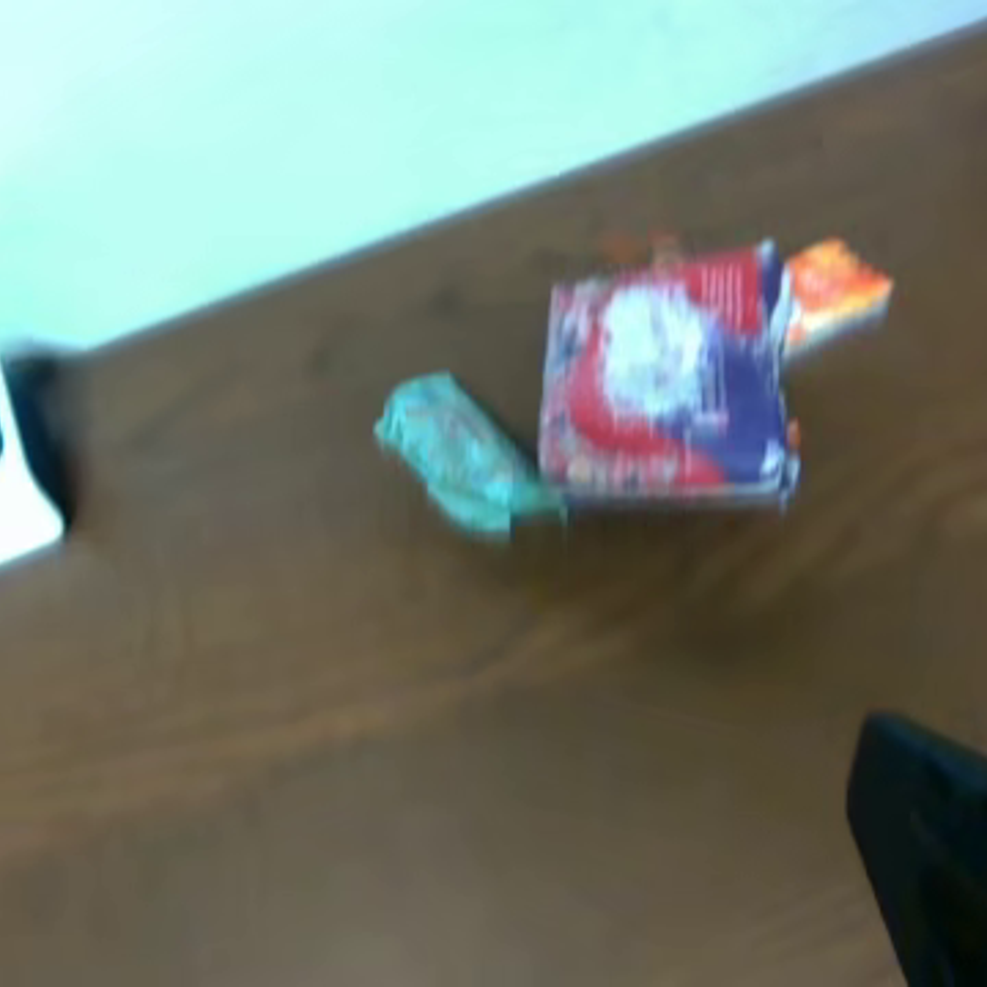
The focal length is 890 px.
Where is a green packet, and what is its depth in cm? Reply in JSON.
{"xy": [434, 429], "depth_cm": 50.6}
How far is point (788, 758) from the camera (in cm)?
40.8
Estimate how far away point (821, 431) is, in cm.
49.4
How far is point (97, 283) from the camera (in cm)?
61.2
